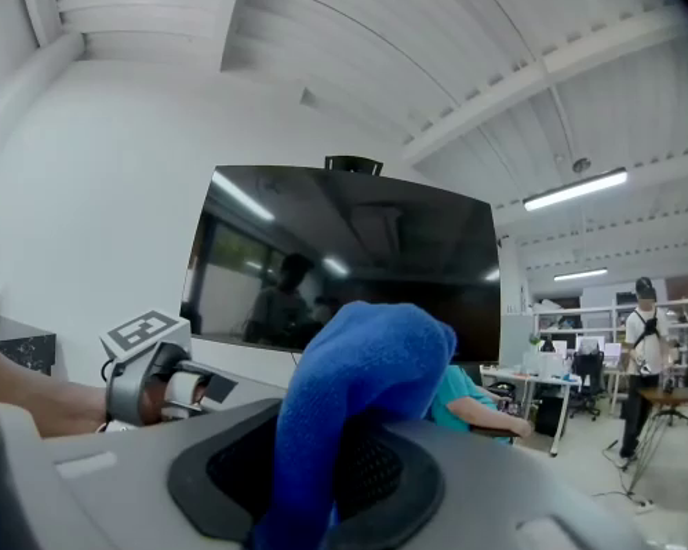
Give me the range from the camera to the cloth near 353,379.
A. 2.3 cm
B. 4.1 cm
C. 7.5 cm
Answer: C
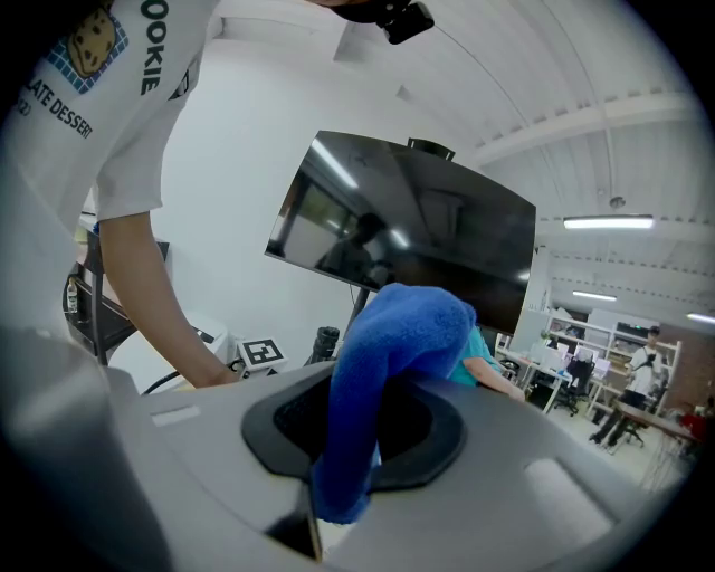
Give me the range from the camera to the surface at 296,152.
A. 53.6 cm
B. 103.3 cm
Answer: B
